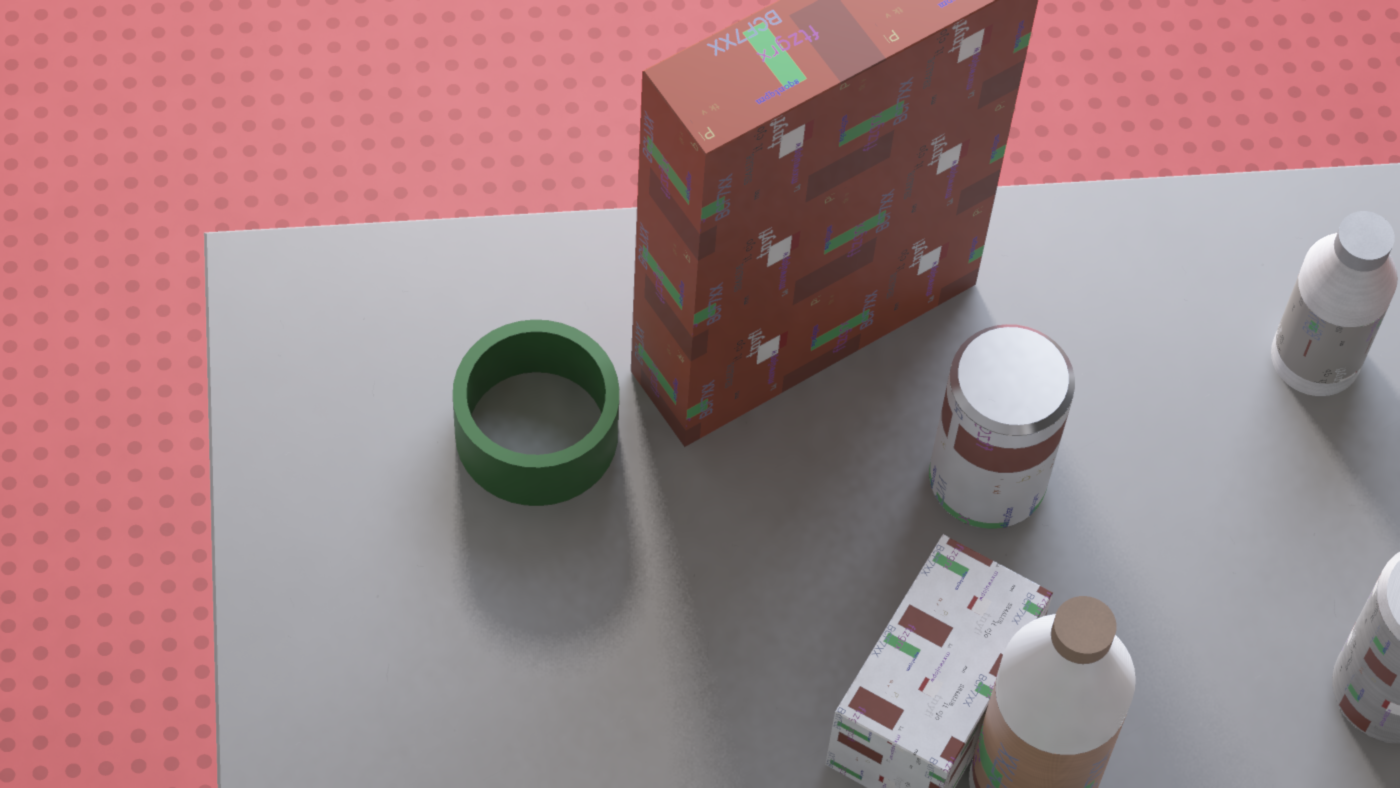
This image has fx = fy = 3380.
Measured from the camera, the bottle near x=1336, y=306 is 182 centimeters away.
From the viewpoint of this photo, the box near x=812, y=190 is 171 centimeters away.
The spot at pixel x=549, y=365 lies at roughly 189 centimeters from the camera.
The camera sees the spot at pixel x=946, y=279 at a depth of 190 centimeters.
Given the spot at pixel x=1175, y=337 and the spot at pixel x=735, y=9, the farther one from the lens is the spot at pixel x=735, y=9.
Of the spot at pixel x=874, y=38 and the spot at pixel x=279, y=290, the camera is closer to the spot at pixel x=874, y=38.
